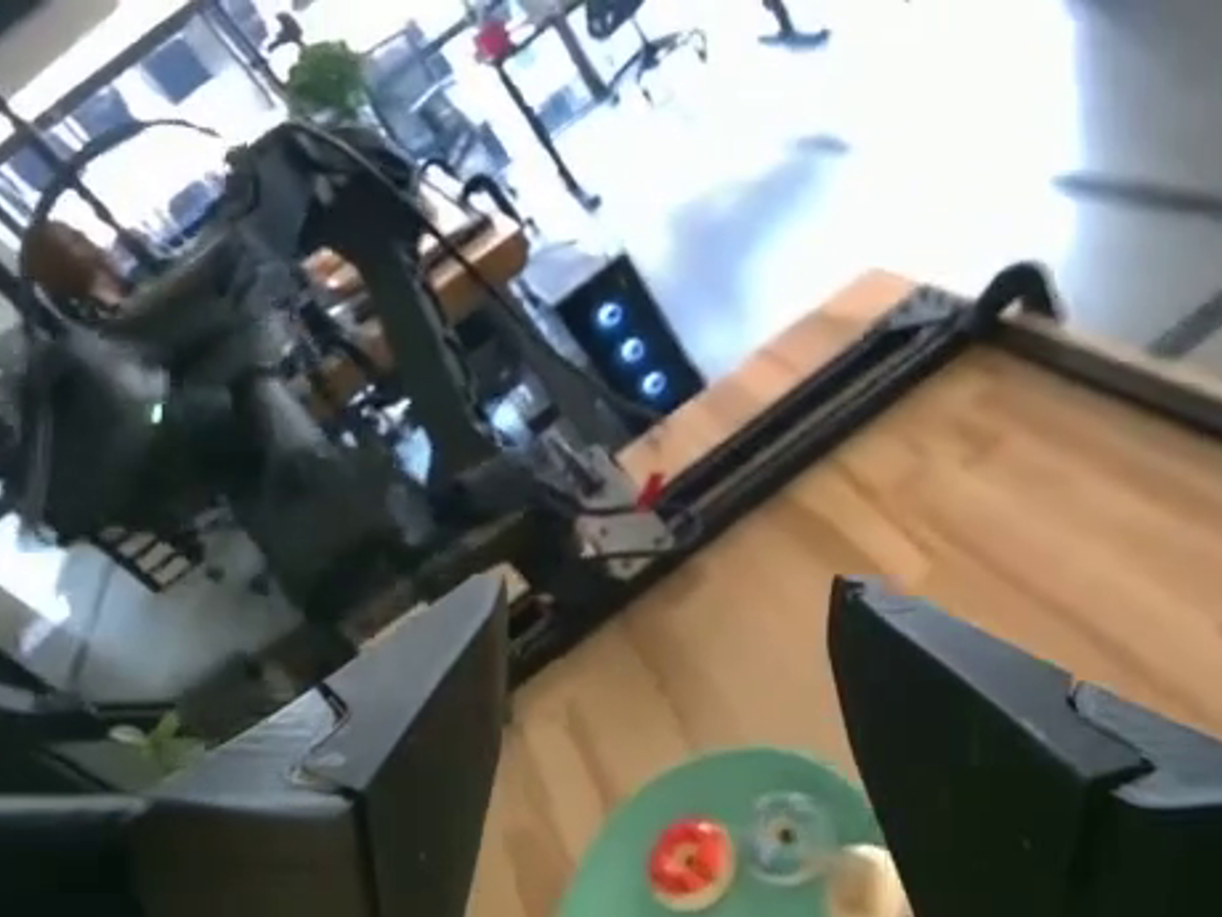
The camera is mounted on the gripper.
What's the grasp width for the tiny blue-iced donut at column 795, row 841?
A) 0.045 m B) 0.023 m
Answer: A) 0.045 m
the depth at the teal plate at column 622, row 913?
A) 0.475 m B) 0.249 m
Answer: A) 0.475 m
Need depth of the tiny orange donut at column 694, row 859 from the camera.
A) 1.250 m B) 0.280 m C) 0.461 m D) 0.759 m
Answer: C) 0.461 m
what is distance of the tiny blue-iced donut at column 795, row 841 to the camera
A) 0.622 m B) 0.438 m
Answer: B) 0.438 m
